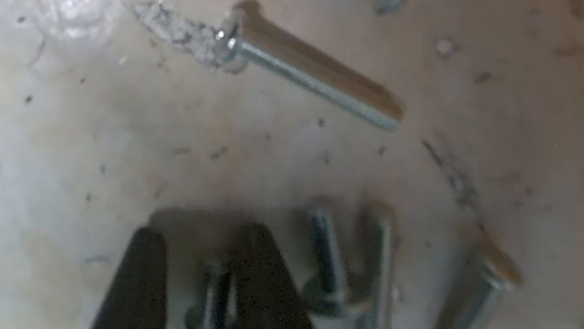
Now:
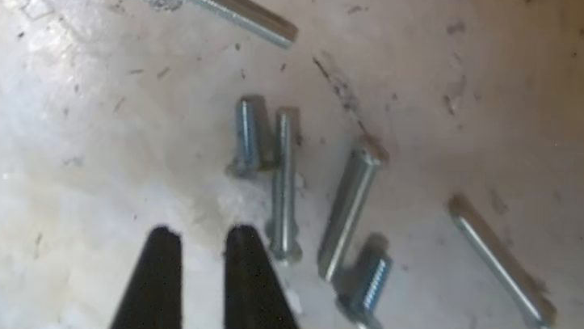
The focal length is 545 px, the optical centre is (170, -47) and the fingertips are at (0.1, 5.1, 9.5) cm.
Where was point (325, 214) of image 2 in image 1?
out of view
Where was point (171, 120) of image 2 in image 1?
[228, 214]
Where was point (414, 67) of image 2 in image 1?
[559, 154]
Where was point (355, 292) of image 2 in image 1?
out of view
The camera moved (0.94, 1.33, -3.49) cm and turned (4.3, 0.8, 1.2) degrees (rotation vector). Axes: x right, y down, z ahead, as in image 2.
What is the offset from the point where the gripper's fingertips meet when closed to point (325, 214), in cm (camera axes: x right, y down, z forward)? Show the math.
In image 1: out of view, so can't triangulate
Depth: about 13.0 cm
Right of the camera: about 3.7 cm
Down from the camera: about 5.8 cm
Offset = (right, down, depth) - fingertips = (3.7, 5.8, 13.0) - (0.1, 5.1, 9.5) = (3.6, 0.7, 3.5) cm
Between the fingers? no
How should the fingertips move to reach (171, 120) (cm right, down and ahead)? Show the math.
In image 1: (228, 214)
Lens distortion: small
Corrected for the turn = (228, 214) rotated by (-4.3, -0.8, -1.2) degrees = (229, 265)
Disparity in y = 265 - 120 = 145 px
Pixels from centre = 265 - (-47) = 312 px
Depth = (focal length * move down - pixels from centre * move ahead) / disparity = (545 * 1.33 - 312 * (-3.49)) / 145 = (724.85 - (-1088.88)) / 145 = 1813.73 / 145 = 12.5 cm
Right of the camera: about 0.0 cm
Down from the camera: about 3.6 cm
Offset = (right, down, depth) - fingertips = (0.0, 3.6, 12.5) - (0.1, 5.1, 9.5) = (-0.1, -1.5, 3.0) cm
Between the fingers? no
